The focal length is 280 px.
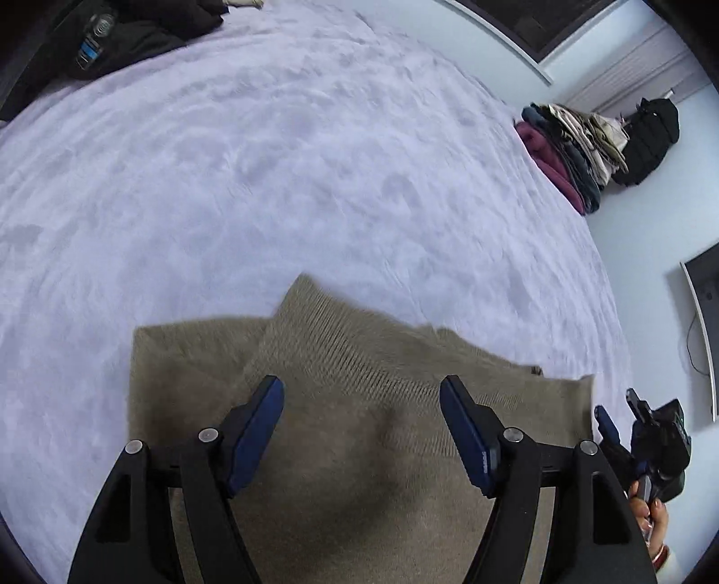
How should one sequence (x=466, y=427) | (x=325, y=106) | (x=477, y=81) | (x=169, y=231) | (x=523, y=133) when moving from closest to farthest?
(x=466, y=427), (x=169, y=231), (x=325, y=106), (x=523, y=133), (x=477, y=81)

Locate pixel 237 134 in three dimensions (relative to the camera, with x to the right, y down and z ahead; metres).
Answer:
(-0.107, -0.149, 0.189)

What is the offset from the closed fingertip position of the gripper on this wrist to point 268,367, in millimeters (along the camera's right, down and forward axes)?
(-51, -1, 14)

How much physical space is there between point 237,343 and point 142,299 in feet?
0.225

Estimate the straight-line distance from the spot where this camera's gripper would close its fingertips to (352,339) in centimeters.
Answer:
4.1

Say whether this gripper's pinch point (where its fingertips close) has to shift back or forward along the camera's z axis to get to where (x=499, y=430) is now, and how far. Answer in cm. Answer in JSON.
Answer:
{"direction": "back", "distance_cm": 5.6}

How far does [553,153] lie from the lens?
0.532 meters

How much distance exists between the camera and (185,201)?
0.511 feet

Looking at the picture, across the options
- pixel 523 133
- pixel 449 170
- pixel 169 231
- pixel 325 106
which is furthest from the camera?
pixel 523 133

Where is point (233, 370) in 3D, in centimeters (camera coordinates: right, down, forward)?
(-7.0, 3.5, 13.8)

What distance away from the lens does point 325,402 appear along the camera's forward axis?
0.495 feet

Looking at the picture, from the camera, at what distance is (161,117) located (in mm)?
160

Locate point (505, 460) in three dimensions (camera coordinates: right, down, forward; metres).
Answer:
(0.042, 0.045, 0.065)

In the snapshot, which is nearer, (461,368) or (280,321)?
(280,321)

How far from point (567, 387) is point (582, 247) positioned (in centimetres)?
43.2

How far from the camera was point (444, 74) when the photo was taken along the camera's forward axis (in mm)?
533

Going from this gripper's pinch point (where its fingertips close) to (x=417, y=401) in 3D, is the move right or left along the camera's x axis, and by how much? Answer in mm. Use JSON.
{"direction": "right", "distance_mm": 36}

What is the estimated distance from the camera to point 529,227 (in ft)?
1.139

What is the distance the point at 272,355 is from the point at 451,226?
20.8 cm

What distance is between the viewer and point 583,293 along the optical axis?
378 mm

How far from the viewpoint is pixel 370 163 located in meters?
0.247

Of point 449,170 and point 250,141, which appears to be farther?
point 449,170

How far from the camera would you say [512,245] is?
29.4 cm

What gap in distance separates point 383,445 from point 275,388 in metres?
0.084

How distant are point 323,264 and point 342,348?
0.061m

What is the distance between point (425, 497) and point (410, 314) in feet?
0.434

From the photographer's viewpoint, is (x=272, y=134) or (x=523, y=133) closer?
(x=272, y=134)
